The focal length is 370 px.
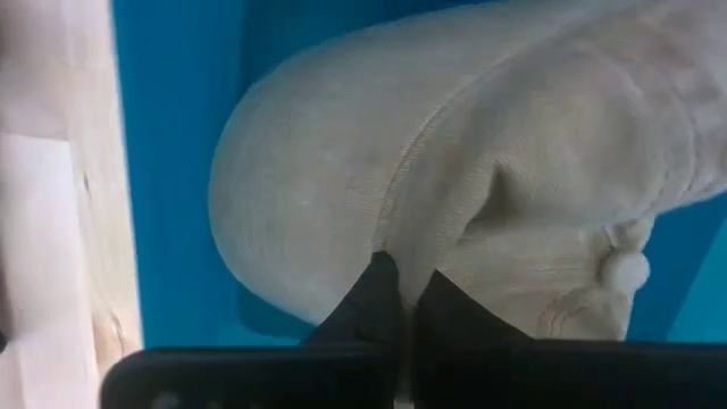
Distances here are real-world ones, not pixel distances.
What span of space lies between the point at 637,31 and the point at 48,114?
0.721ft

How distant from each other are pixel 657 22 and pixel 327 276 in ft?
0.400

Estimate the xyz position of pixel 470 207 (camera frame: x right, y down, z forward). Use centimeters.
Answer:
(2.9, 0.0, 9.6)

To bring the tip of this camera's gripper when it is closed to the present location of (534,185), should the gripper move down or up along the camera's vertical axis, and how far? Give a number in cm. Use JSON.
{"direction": "up", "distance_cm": 2.4}

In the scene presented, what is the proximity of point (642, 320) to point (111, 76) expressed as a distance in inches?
11.14

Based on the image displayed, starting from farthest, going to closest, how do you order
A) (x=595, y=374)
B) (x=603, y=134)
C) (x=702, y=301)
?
(x=702, y=301) → (x=603, y=134) → (x=595, y=374)

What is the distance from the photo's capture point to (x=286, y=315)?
0.188 metres

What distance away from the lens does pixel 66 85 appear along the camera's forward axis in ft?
0.509

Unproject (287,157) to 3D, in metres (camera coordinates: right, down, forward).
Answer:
(-0.025, -0.017, 0.125)

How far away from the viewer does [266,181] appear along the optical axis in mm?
130

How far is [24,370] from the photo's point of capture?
0.674 feet

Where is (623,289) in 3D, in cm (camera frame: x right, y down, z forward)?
(9.4, 3.0, 13.1)

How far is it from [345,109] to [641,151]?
8.5 centimetres

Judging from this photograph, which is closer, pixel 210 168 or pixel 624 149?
pixel 624 149

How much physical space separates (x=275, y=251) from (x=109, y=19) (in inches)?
4.54

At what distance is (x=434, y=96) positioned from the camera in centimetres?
10.6

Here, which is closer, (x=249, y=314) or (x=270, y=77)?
(x=270, y=77)

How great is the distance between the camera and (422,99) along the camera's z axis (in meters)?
0.107

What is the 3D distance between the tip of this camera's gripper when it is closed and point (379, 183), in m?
0.026

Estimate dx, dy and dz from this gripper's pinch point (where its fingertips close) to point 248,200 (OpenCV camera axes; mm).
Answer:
(-52, -21, 26)

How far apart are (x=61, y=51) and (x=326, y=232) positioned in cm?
13.6

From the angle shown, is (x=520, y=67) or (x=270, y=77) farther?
(x=270, y=77)

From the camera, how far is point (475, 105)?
0.335 ft

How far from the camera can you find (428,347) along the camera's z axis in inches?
2.82

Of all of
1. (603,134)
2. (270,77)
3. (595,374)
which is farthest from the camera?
(270,77)

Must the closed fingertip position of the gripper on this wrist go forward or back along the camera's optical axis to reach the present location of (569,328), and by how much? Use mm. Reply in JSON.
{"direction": "forward", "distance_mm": 23}

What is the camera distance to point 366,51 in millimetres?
120
